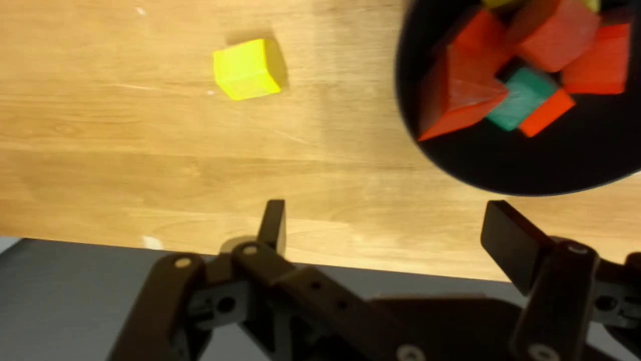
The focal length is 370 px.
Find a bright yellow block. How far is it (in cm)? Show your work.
Location: (250, 70)
Edge pixels: (215, 76), (284, 62)
Size in the image = sqrt((284 - 215)^2 + (76 - 62)^2) = 70 px
Physical size: about 5.2 cm
Distance = focal length * physical size / size in the image = 370 * 5.2 / 70 = 27.5 cm
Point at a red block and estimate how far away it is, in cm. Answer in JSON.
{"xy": [555, 24], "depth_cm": 18.7}
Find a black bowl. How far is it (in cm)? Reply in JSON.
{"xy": [582, 154], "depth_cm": 23.8}
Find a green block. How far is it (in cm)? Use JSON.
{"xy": [531, 86], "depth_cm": 21.9}
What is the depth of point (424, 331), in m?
0.083
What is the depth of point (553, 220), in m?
0.332
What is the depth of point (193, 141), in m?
0.352
